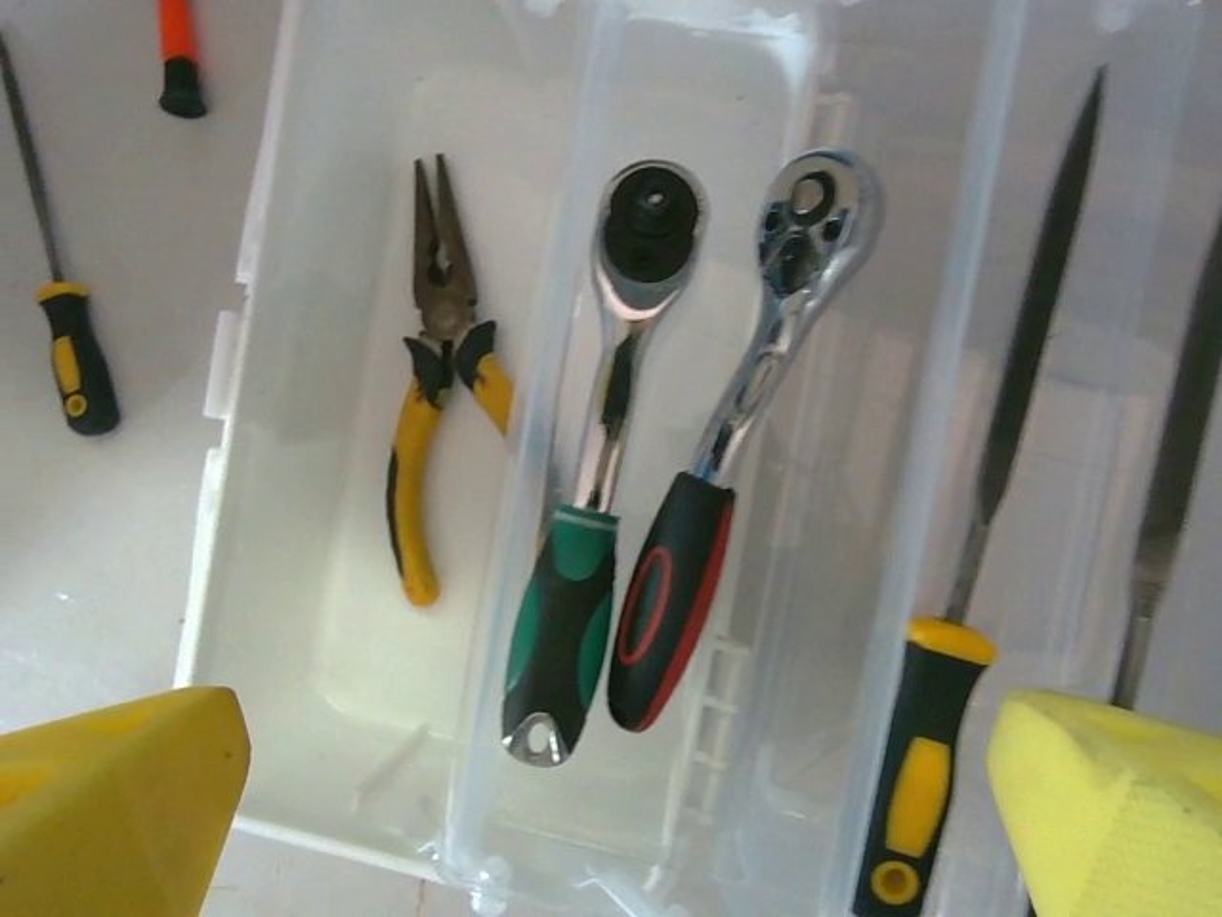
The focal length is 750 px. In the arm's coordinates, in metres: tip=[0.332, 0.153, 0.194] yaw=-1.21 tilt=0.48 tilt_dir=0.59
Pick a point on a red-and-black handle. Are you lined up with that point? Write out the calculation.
Red-and-black handle: pixel (676, 574)
Going straight down, the gripper lands at: (657, 602)
Error right in the picture ≈ 0.004 m
Error up in the picture ≈ 0.007 m
Picture right, in the arm's axes = (cos(yaw), sin(yaw)) = (cos(-1.21), sin(-1.21)) = (0.353, -0.936)
Picture up, in the arm's axes = (-sin(yaw), cos(yaw)) = (0.936, 0.353)
Move = error right * picture right + error up * picture up = 0.004 * (0.353, -0.936) + 0.007 * (0.936, 0.353) = (0.008, -0.001) m
Target = tip + move = (0.332, 0.153) + (0.008, -0.001) = (0.340, 0.152) m
Distance to move = sqrt(0.008^2 + (-0.001)^2) = 0.008 m
Lined up (within 0.02 m)? 0.008 < 0.02, so yes
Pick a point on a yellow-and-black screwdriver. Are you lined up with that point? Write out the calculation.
Yellow-and-black screwdriver: pixel (83, 377)
Going straight down, the gripper lands at: (657, 602)
Error right in the picture ≈ -0.229 m
Error up in the picture ≈ 0.064 m
Picture right, in the arm's axes = (cos(yaw), sin(yaw)) = (cos(-1.21), sin(-1.21)) = (0.353, -0.936)
Picture up, in the arm's axes = (-sin(yaw), cos(yaw)) = (0.936, 0.353)
Move = error right * picture right + error up * picture up = -0.229 * (0.353, -0.936) + 0.064 * (0.936, 0.353) = (-0.021, 0.237) m
Target = tip + move = (0.332, 0.153) + (-0.021, 0.237) = (0.311, 0.390) m
Distance to move = sqrt((-0.021)^2 + 0.237^2) = 0.238 m
Lined up (within 0.02 m)? 0.238 >= 0.02, so no
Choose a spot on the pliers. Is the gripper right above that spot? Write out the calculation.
Pliers: pixel (455, 342)
Going straight down, the gripper lands at: (657, 602)
Error right in the picture ≈ -0.078 m
Error up in the picture ≈ 0.076 m
Picture right, in the arm's axes = (cos(yaw), sin(yaw)) = (cos(-1.21), sin(-1.21)) = (0.353, -0.936)
Picture up, in the arm's axes = (-sin(yaw), cos(yaw)) = (0.936, 0.353)
Move = error right * picture right + error up * picture up = -0.078 * (0.353, -0.936) + 0.076 * (0.936, 0.353) = (0.044, 0.100) m
Target = tip + move = (0.332, 0.153) + (0.044, 0.100) = (0.376, 0.253) m
Distance to move = sqrt(0.044^2 + 0.100^2) = 0.109 m
Lined up (within 0.02 m)? 0.109 >= 0.02, so no
